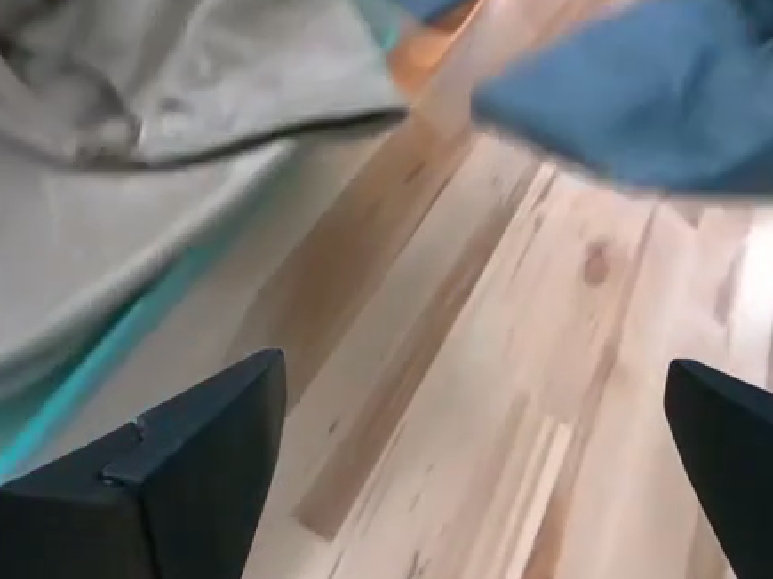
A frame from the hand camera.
Looking at the image, does the beige hat at pixel 105,123 sit to the right of the end effector? Yes or no? no
From the tips of the fingers, how far forward along the approach axis is the beige hat at pixel 105,123? I need it in m. 0.137
Say whether I should move up or down, in my camera's view, to point at the beige hat at pixel 105,123. up
